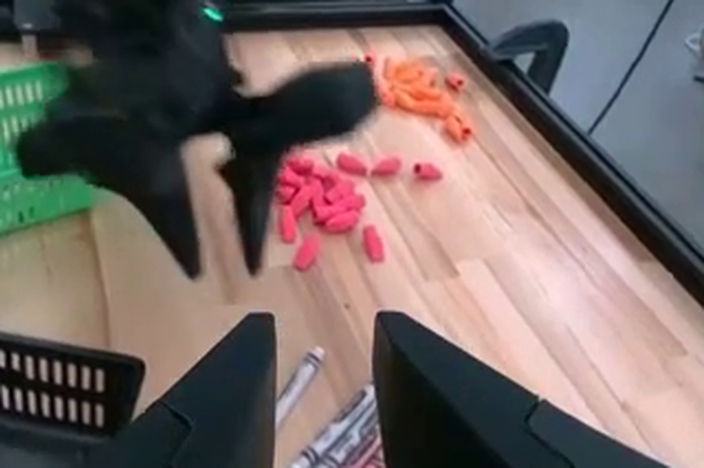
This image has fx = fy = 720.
Relative to where the jaws point in the wrist view, the thin crayon at (309,365) is 16.4 centimeters down.
Along the tool axis, the thin crayon at (309,365) sits beyond the tool tip by 25.2 centimeters.
